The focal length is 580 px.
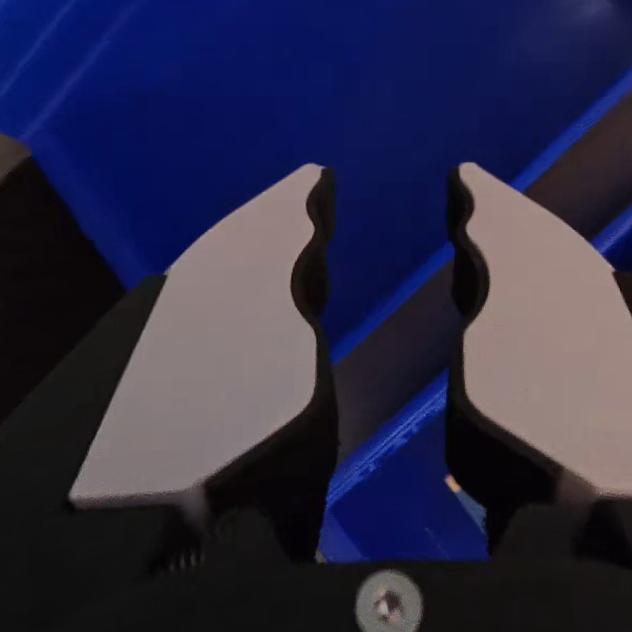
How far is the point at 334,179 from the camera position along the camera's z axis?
0.972 ft

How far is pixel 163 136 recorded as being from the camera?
0.337 m

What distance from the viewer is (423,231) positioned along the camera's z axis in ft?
0.920

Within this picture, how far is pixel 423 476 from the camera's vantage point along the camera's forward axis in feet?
0.982

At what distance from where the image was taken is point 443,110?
0.871 feet

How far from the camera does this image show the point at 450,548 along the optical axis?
0.298 meters

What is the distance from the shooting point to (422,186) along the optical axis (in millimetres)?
276

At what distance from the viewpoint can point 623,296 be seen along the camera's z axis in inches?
3.35
